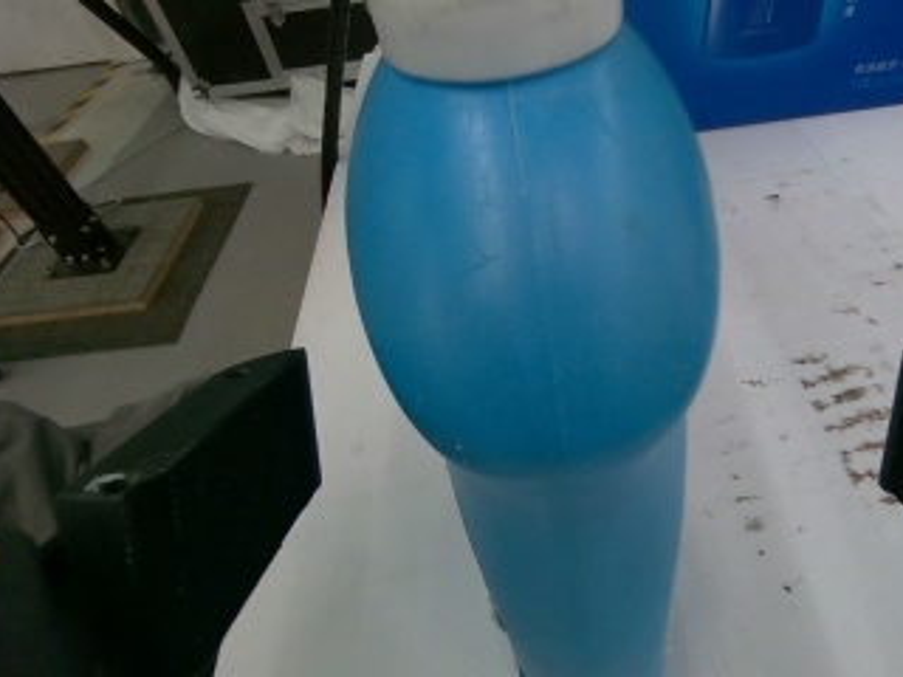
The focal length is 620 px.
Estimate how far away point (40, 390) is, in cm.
123.9
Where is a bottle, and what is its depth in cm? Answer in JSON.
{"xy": [543, 325], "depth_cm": 7.6}
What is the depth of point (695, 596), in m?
0.197
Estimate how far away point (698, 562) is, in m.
0.204
